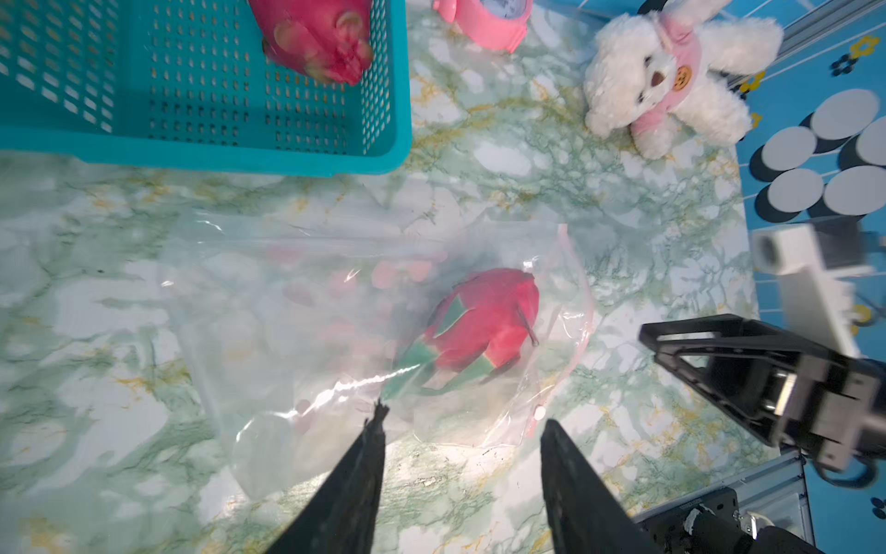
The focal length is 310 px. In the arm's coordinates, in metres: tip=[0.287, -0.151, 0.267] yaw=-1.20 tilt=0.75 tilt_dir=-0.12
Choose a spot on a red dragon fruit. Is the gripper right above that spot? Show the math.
Red dragon fruit: at (481, 322)
Spot straight below the gripper: (360, 353)
Gap right in the image ~ 0.096 m
Gap up in the image ~ 0.030 m
Image right, in the arm's axes = (cos(yaw), sin(yaw)) = (cos(-1.20), sin(-1.20)) = (0.362, -0.932)
Image up, in the arm's axes = (-sin(yaw), cos(yaw)) = (0.932, 0.362)
Move = gap right * image right + gap up * image up = 0.096 * (0.362, -0.932) + 0.030 * (0.932, 0.362) = (0.063, -0.079) m
Goal = tip + move = (0.287, -0.151) + (0.063, -0.079) = (0.350, -0.230) m
Distance to move = sqrt(0.063**2 + (-0.079)**2) = 0.101 m
Lined up (within 0.02 m)? 0.101 >= 0.02, so no
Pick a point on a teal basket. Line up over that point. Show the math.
Teal basket: at (149, 83)
Spot straight below the gripper: (360, 353)
Gap right in the image ~ -0.200 m
Gap up in the image ~ 0.236 m
Image right, in the arm's axes = (cos(yaw), sin(yaw)) = (cos(-1.20), sin(-1.20)) = (0.362, -0.932)
Image up, in the arm's axes = (-sin(yaw), cos(yaw)) = (0.932, 0.362)
Move = gap right * image right + gap up * image up = -0.200 * (0.362, -0.932) + 0.236 * (0.932, 0.362) = (0.148, 0.272) m
Goal = tip + move = (0.287, -0.151) + (0.148, 0.272) = (0.435, 0.121) m
Distance to move = sqrt(0.148**2 + 0.272**2) = 0.310 m
Lined up already (within 0.02 m)? 0.310 >= 0.02, so no
